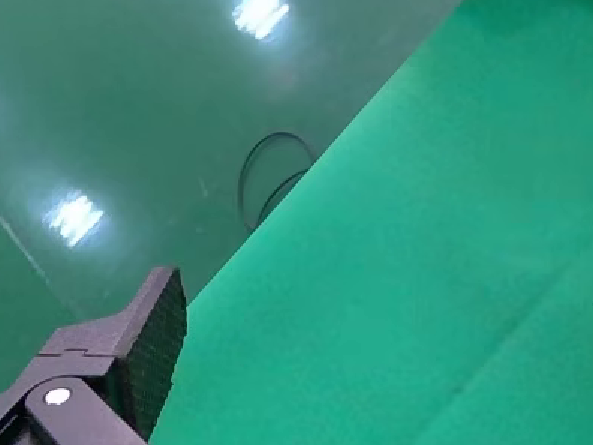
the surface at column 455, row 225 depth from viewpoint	337 mm
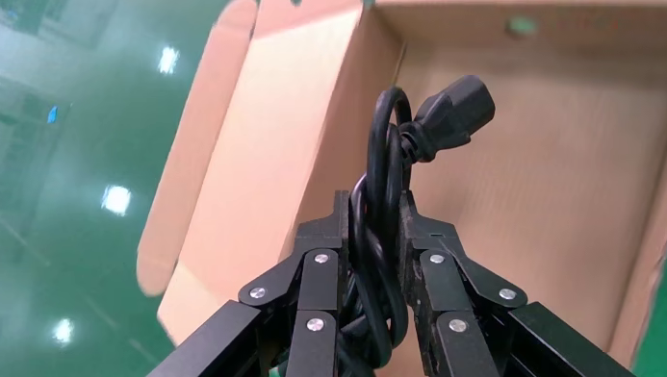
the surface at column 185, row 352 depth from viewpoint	88 mm
